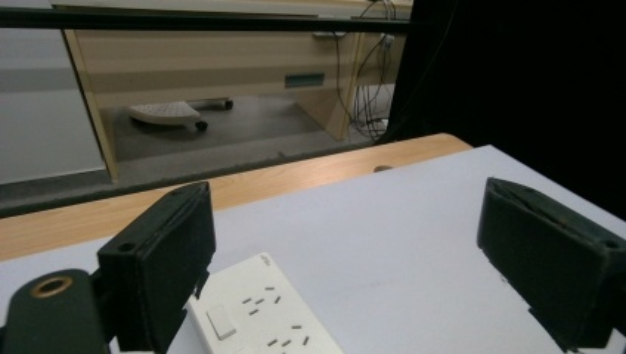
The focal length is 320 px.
pixel (102,120) depth estimate (centimetres) = 123
pixel (205,55) distance from viewpoint (centimetres) = 126
viewer distance to pixel (464,145) (centimetres) = 68
pixel (183,288) depth from viewpoint (centimetres) = 8
measured depth of pixel (445,151) (centimetres) = 64
